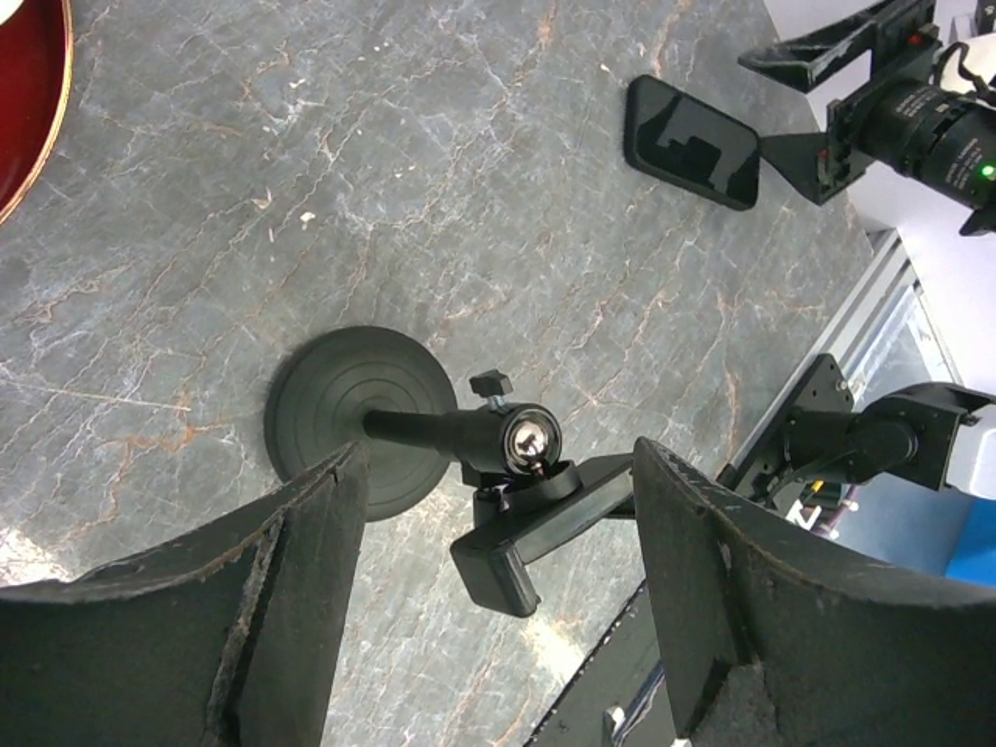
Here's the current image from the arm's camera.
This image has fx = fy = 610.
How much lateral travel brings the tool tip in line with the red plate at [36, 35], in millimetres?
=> Roughly 207 millimetres left.
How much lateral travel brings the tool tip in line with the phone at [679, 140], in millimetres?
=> Roughly 143 millimetres right.
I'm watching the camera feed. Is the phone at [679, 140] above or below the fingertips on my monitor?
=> In the picture, the phone at [679, 140] is above the fingertips.
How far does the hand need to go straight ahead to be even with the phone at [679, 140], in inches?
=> About 15.1 inches, forward only.
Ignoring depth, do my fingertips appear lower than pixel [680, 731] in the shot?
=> No.
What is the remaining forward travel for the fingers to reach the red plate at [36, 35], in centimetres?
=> It's 20.7 centimetres.
